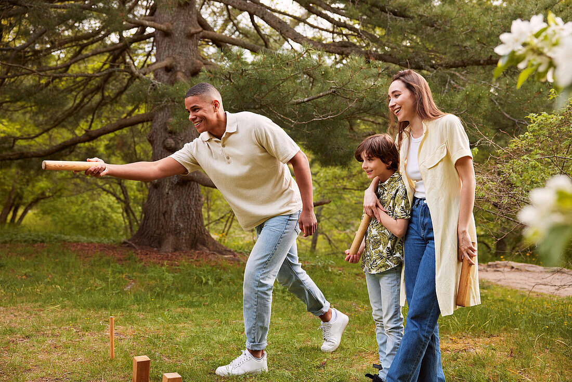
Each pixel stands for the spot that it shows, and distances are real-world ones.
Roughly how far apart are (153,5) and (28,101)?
272 centimetres

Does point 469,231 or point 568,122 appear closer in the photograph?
point 469,231

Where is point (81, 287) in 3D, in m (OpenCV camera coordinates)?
(-2.46, 1.16, 5.54)

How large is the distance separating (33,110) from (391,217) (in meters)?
8.36

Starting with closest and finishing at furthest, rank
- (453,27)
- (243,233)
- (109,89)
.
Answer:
(453,27)
(109,89)
(243,233)

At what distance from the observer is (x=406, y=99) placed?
8.34ft

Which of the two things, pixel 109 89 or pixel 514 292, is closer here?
pixel 514 292

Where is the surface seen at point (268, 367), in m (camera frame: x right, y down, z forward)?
(-0.13, 1.25, 3.24)

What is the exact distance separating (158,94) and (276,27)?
84.1 inches

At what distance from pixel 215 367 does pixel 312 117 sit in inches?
136

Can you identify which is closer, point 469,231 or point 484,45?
point 469,231

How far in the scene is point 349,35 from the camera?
712 cm

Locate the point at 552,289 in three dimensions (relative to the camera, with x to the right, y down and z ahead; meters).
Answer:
(3.90, 1.44, 6.71)

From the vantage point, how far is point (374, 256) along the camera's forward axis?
2.79m

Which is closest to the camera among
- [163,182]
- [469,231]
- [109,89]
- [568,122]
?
[469,231]

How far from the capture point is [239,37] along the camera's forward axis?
1013cm

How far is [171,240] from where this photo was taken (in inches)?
301

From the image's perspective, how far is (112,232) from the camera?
14125 millimetres

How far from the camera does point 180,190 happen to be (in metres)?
7.79

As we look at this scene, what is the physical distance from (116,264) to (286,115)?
3274mm

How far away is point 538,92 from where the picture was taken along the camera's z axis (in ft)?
19.1

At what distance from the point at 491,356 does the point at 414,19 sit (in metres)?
4.34

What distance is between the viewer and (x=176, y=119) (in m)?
5.46
